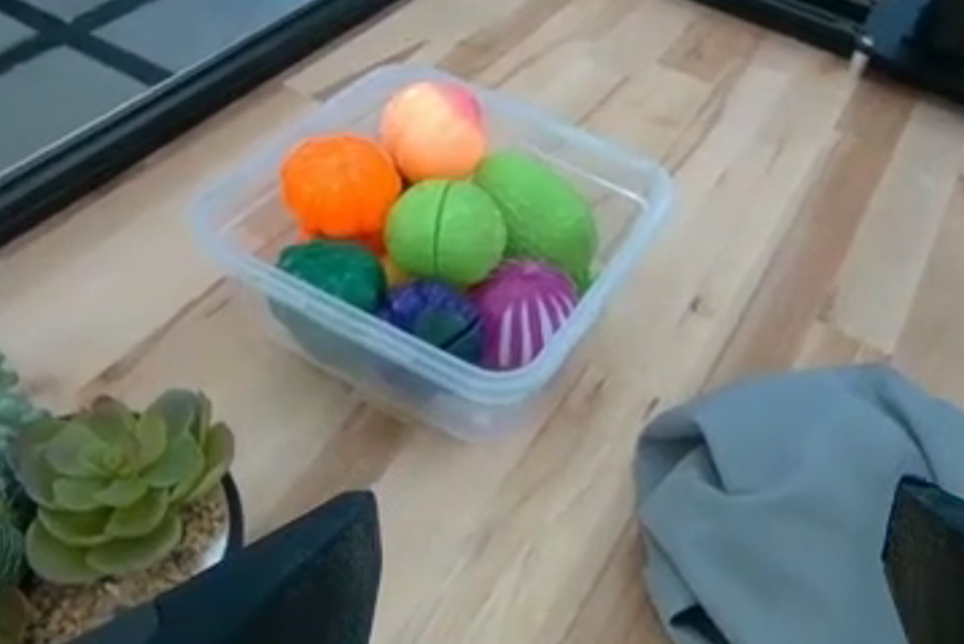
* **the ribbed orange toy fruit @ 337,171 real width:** 52 millimeters.
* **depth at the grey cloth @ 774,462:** 335 millimeters.
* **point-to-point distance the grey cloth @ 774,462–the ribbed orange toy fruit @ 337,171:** 218 millimeters.
